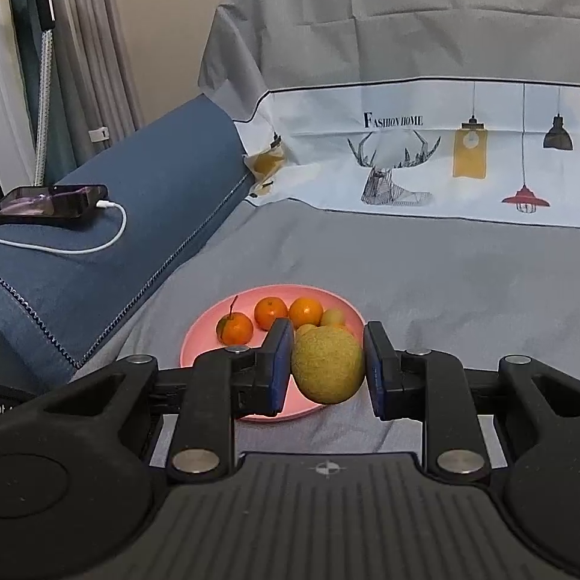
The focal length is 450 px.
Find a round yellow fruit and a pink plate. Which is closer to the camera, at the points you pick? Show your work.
Round yellow fruit: pixel (328, 355), depth ≈ 12.1 cm
Pink plate: pixel (201, 336), depth ≈ 48.0 cm
Depths: 12.1 < 48.0
Closer to the camera: round yellow fruit
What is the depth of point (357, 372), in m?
0.120
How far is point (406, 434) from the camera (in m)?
0.360
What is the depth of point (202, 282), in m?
0.583
